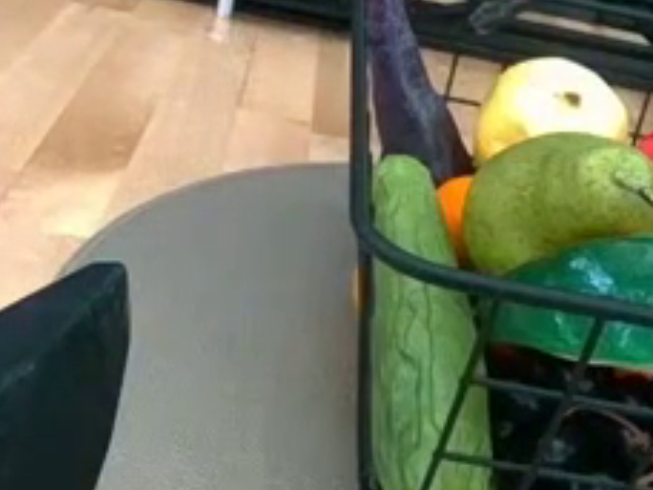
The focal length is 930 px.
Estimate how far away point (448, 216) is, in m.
0.392
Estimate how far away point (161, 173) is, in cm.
49.4
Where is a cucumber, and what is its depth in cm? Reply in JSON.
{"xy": [419, 316], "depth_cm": 32.2}
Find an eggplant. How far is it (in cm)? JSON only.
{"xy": [419, 133], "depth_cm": 43.8}
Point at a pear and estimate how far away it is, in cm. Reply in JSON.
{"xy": [568, 187], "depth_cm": 31.9}
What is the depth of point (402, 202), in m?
0.359
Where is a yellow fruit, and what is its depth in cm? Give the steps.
Location: (554, 98)
Opposite edges: (478, 114), (617, 95)
Apparent size = sqrt((617 - 478)^2 + (114 - 95)^2) = 140 px
Actual size: about 6.6 cm
Distance from the camera = focal length * actual size / apparent size = 930 * 6.6 / 140 = 43.8 cm
